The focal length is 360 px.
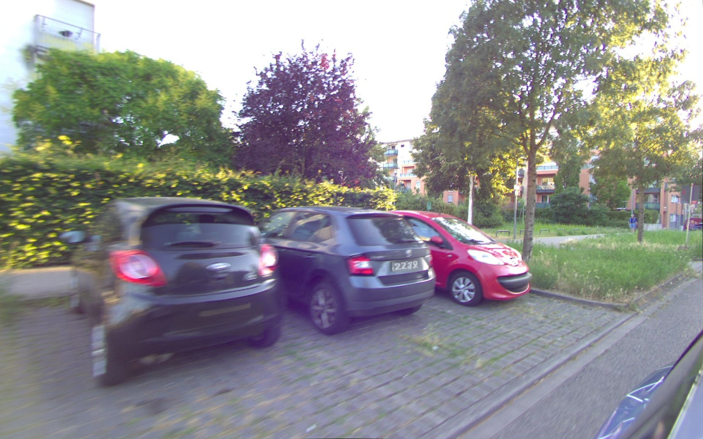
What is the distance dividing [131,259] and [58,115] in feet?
38.8

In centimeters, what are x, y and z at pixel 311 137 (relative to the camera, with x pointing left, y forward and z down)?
(138, 1408, -289)

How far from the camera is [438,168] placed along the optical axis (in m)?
23.7

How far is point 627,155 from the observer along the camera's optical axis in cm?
1710

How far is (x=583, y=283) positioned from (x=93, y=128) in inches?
554

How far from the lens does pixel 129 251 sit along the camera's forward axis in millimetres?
2987

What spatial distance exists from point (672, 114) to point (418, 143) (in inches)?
480

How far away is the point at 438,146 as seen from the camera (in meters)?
9.16

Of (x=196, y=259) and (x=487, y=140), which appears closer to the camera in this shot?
(x=196, y=259)

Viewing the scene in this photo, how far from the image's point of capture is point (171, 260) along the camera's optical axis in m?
2.94

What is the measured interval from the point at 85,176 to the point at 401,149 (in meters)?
74.6

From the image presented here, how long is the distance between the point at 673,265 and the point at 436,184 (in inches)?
587

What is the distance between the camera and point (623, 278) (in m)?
6.58

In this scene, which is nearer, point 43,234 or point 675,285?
point 43,234

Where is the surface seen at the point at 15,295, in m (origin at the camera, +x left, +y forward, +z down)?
(4.39, 4.83, 1.02)

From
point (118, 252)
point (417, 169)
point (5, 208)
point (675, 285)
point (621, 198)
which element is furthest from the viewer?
point (621, 198)

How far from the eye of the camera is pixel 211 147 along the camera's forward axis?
12.5 m

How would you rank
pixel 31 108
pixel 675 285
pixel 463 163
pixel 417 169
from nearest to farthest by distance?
pixel 675 285 → pixel 31 108 → pixel 463 163 → pixel 417 169

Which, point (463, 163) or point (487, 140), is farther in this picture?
point (463, 163)

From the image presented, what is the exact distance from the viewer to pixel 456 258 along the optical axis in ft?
19.7

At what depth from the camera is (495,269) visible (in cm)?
566

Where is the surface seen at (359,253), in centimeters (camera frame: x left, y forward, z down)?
(-14, 401, 40)

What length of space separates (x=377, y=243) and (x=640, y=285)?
6317mm
